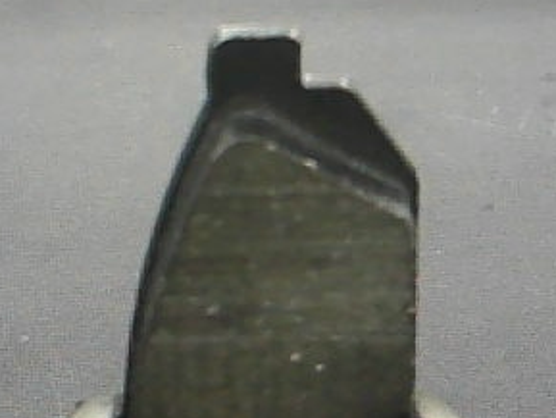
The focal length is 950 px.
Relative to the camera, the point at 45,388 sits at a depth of four hundred twenty-eight millimetres.
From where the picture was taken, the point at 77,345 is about four hundred forty-nine millimetres away.
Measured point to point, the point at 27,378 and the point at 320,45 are three hundred forty-five millimetres apart.
